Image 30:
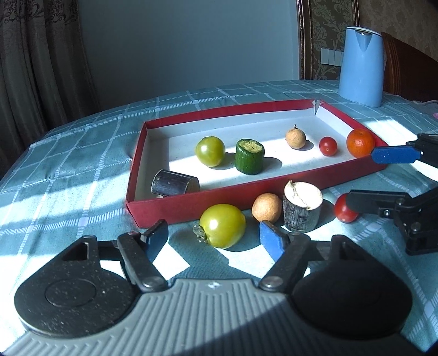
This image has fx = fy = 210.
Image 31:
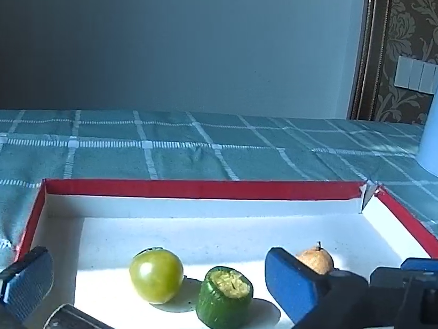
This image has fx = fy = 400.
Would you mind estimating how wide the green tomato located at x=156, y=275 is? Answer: 3.5 cm.
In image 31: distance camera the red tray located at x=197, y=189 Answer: 34.2 cm.
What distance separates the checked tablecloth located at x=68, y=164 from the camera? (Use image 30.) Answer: 28.4 cm.
